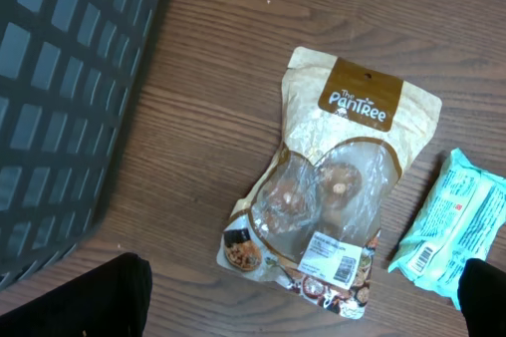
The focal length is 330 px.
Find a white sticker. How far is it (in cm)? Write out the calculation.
Position in the image: (331, 256)
Endpoints: (306, 251), (355, 269)
Size in the image = √((355 − 306)² + (269 − 251)²) = 52 px
Actual size ≈ 4.6 cm
Depth = focal length × actual size ÷ size in the image = 330 × 4.6 ÷ 52 = 29.2 cm
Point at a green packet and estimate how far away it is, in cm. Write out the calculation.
Position in the image: (474, 200)
Endpoints: (421, 288), (489, 172)
Size in the image = √((489 − 421)² + (288 − 172)²) = 134 px
Actual size ≈ 12.2 cm
Depth = focal length × actual size ÷ size in the image = 330 × 12.2 ÷ 134 = 30.0 cm
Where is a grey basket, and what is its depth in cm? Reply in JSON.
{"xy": [67, 26], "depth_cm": 19.0}
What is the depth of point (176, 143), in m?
0.32
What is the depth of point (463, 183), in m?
0.29
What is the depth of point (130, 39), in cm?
26.1
